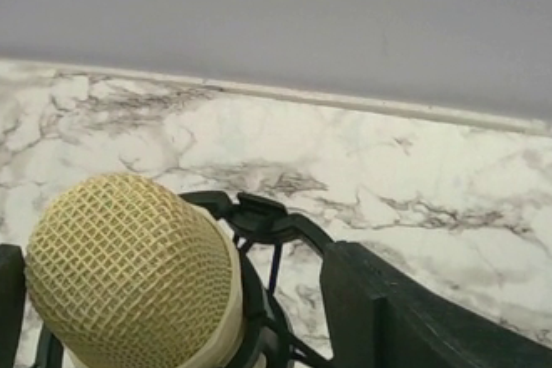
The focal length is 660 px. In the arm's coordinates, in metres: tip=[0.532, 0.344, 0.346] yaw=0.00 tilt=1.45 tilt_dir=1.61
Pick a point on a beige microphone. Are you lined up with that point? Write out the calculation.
Beige microphone: pixel (131, 268)
Going straight down, the gripper lands at: (173, 259)
Error right in the picture ≈ -0.005 m
Error up in the picture ≈ -0.007 m
Picture right, in the arm's axes = (cos(yaw), sin(yaw)) = (cos(0.00), sin(0.00)) = (1.000, 0.000)
Picture up, in the arm's axes = (-sin(yaw), cos(yaw)) = (0.000, 1.000)
Move = error right · picture right + error up · picture up = -0.005 · (1.000, 0.000) + (-0.007) · (0.000, 1.000) = (-0.005, -0.007) m
Target = tip + move = (0.532, 0.344) + (-0.005, -0.007) = (0.527, 0.337) m
Length of the move = √((-0.005)² + (-0.007)²) = 0.009 m
Lined up (within 0.02 m)? 0.009 < 0.02, so yes
